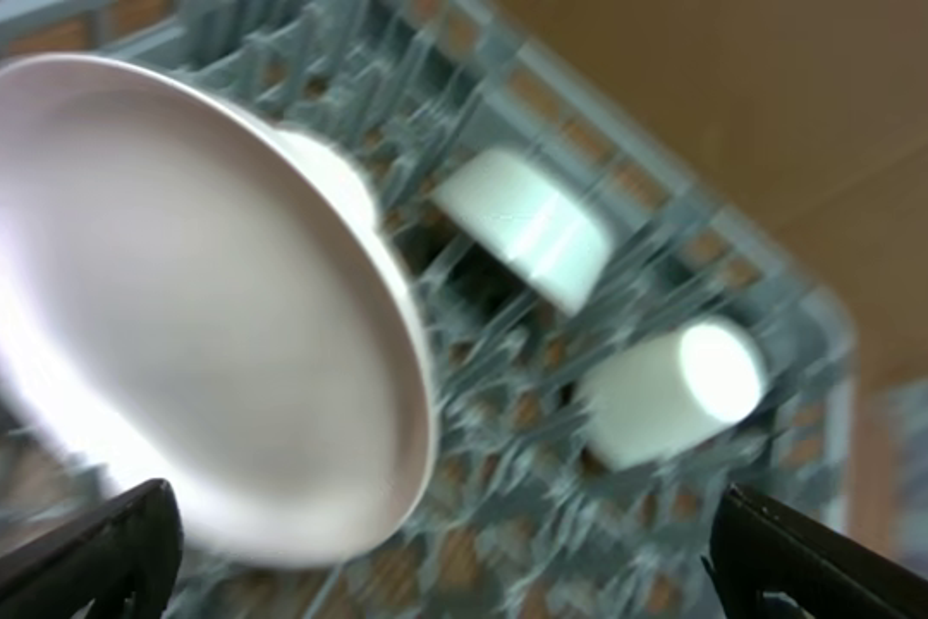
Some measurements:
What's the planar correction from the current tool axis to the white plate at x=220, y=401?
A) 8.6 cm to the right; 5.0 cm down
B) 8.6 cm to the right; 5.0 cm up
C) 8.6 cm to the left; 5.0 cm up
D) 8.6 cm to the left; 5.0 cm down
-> D)
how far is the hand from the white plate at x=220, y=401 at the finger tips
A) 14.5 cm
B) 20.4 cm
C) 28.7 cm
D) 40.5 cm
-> A)
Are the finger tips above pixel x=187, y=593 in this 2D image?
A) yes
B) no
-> A)
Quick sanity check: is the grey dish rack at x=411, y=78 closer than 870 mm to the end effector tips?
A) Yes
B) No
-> A)
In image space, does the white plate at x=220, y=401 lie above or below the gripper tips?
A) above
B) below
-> A)
